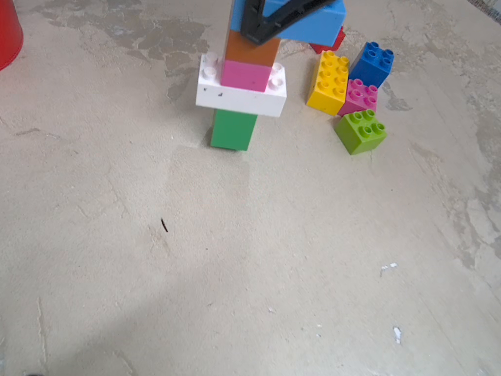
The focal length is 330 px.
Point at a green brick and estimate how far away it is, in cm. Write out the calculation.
Location: (233, 128)
Opposite edges: (212, 127), (252, 133)
Apparent span = √((252 - 212)² + (133 - 127)²) = 40 px
Real span ≈ 3.2 cm
Distance = focal length × real span / apparent span = 330 × 3.2 / 40 = 26.4 cm
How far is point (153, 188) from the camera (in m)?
0.26
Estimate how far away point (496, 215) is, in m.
0.32
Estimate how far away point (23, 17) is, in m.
0.32
